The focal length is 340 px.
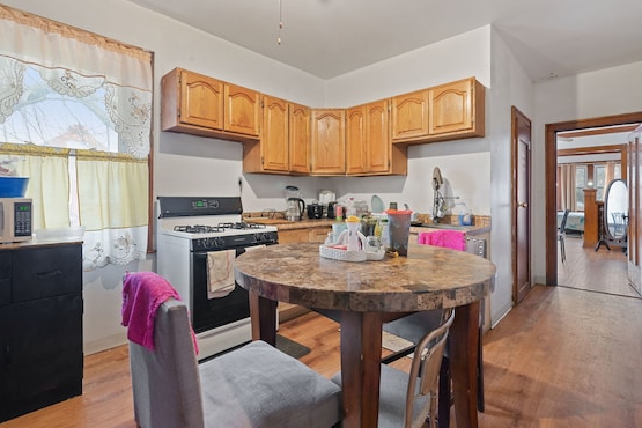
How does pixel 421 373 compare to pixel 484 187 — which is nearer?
pixel 421 373

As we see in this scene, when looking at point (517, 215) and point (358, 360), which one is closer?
point (358, 360)

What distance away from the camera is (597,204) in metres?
7.59

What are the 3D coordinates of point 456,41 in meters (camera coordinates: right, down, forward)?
(1.30, -1.66, 3.27)

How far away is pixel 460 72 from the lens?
128 inches

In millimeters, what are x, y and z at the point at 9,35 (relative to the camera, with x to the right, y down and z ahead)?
(-1946, -1118, 2092)

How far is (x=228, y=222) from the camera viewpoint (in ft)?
10.7

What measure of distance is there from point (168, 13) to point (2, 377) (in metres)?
2.77

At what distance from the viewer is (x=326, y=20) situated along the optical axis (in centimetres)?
296

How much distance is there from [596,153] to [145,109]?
9608 mm

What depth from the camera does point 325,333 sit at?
9.46 feet

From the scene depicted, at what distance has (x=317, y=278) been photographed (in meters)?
1.04

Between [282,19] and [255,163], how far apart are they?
4.36 feet

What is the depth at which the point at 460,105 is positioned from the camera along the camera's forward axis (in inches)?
117

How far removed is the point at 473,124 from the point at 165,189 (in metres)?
2.69

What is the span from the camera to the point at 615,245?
720cm

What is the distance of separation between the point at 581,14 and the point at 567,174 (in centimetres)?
924

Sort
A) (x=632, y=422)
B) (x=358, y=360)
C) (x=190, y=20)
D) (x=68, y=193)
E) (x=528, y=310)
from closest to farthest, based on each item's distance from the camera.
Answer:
(x=358, y=360) → (x=632, y=422) → (x=68, y=193) → (x=190, y=20) → (x=528, y=310)

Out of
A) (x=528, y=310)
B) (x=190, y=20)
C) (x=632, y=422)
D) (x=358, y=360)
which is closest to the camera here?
(x=358, y=360)

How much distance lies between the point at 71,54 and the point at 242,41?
5.04ft

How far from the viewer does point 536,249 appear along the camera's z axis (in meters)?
4.56

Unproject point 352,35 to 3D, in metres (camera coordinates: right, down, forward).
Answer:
(0.30, -1.71, 3.23)

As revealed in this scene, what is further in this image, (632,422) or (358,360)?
(632,422)
